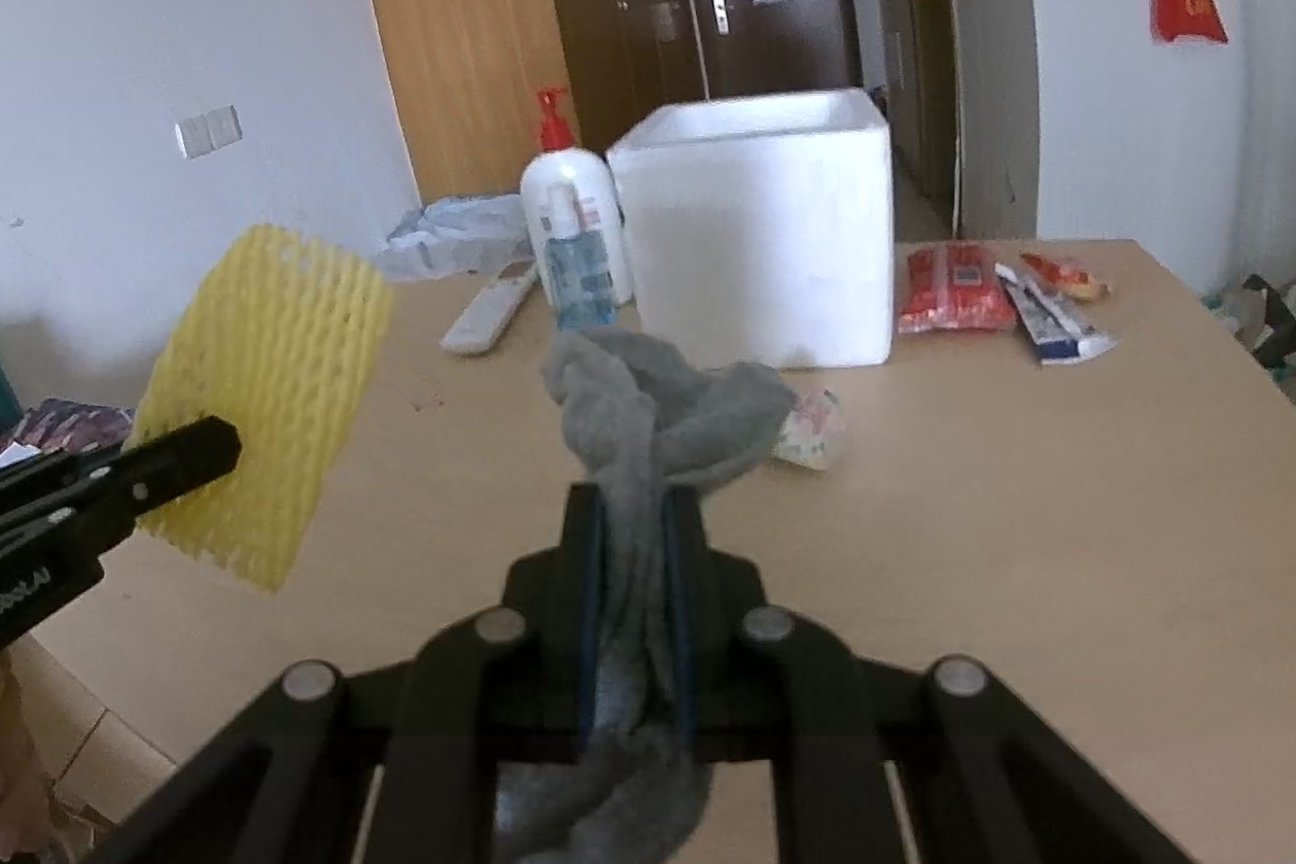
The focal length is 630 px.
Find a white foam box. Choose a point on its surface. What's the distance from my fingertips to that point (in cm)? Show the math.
Where the fingertips would meet: at (635, 514), depth ~ 12.9 cm
White foam box: at (758, 204), depth ~ 37.1 cm
Ahead = object depth - fingertip depth = 37.1 - 12.9 = 24.2 cm
Right of the fingertips ~ 7.6 cm
Down from the fingertips ~ -11.8 cm
Total distance = sqrt(ahead**2 + right**2 + down**2) = sqrt(24.2**2 + 7.6**2 + (-11.8)**2) = 28.0 cm
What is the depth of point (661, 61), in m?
2.767
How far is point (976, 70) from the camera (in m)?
1.760
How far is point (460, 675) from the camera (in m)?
0.067
